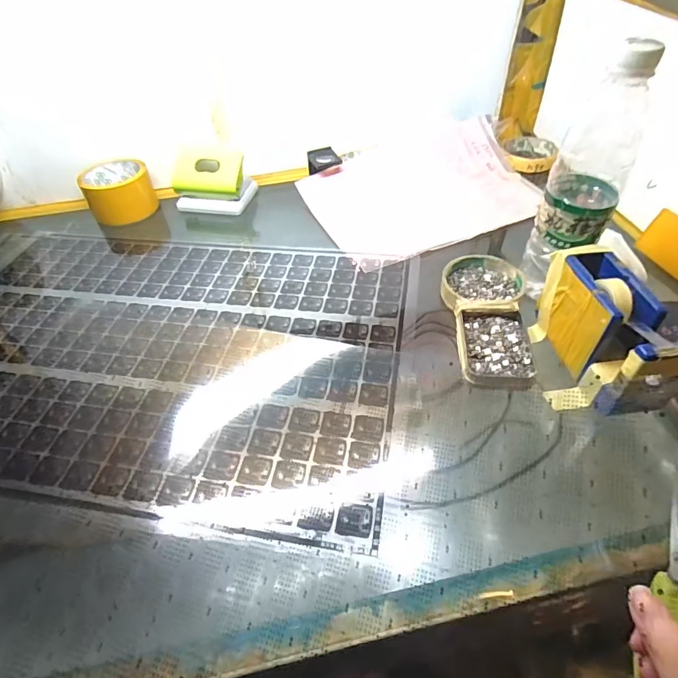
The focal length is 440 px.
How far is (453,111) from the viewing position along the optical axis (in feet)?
2.446

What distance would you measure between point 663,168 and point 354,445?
1.612 feet

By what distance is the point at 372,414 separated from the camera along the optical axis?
374 millimetres

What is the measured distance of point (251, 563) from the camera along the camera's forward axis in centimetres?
29.1

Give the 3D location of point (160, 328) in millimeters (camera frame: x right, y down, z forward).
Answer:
(-191, -11, 467)

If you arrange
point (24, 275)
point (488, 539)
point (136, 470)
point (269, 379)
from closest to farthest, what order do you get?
point (136, 470), point (269, 379), point (488, 539), point (24, 275)

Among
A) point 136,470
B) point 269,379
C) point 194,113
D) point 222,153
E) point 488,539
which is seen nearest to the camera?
point 136,470

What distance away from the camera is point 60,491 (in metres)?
0.337

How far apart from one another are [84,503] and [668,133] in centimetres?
69.0

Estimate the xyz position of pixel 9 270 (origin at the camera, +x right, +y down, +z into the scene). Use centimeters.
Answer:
(-42.2, -8.7, 56.1)

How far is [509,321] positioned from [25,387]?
473mm

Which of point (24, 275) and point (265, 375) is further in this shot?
point (24, 275)

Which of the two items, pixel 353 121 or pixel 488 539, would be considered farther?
pixel 353 121

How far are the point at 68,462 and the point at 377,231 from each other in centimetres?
42.4

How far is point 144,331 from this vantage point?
46.8 centimetres

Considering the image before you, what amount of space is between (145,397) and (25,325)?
0.653 feet

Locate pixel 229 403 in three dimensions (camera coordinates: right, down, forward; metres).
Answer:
(-0.098, 0.058, 0.391)

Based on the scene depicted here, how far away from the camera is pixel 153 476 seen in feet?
1.132

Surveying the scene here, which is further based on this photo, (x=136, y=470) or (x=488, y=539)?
(x=488, y=539)

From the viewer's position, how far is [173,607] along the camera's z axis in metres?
0.278

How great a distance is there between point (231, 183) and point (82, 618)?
0.516 m

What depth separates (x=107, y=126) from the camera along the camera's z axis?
0.686 metres

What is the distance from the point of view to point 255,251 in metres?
0.560
